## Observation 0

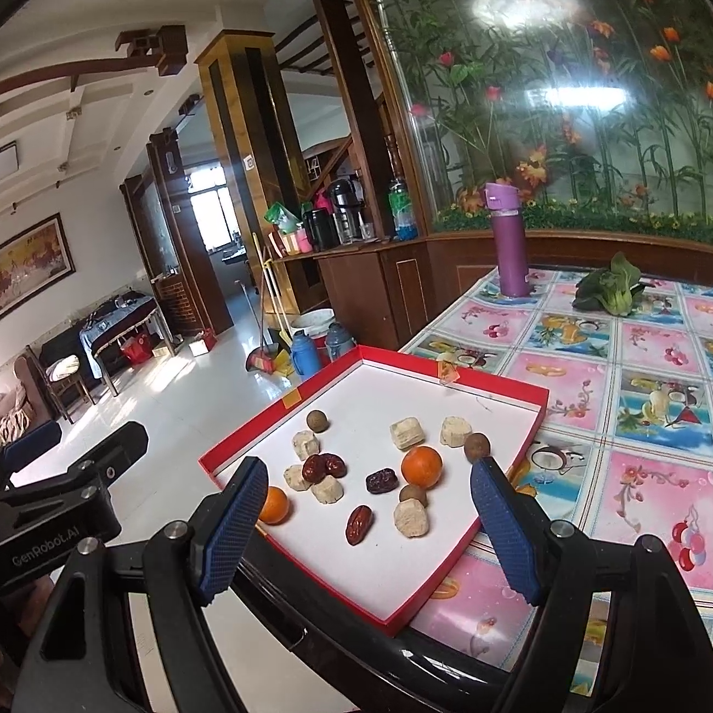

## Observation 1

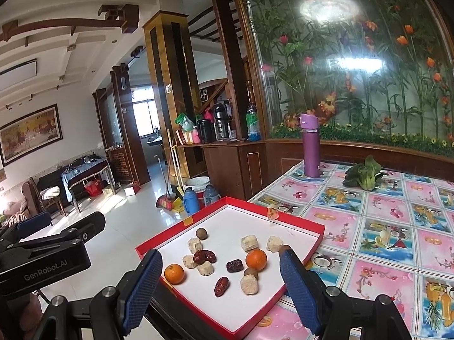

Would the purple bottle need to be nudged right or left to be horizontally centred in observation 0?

Left.

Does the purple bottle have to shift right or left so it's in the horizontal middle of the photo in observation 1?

Left.

